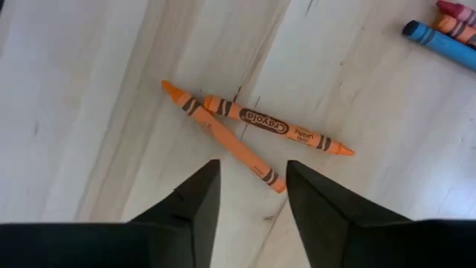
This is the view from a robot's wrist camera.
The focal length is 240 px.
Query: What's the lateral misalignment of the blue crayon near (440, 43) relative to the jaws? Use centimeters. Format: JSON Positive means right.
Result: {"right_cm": 10.4}
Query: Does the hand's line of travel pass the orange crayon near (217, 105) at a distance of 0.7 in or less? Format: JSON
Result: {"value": false}
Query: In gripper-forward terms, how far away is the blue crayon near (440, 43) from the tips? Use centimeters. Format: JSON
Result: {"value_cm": 4.7}
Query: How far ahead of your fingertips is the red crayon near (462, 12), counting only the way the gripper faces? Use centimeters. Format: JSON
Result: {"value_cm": 5.1}
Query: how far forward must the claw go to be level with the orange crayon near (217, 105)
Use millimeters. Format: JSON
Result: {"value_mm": 32}
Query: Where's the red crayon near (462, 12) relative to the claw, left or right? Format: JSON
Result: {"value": "right"}
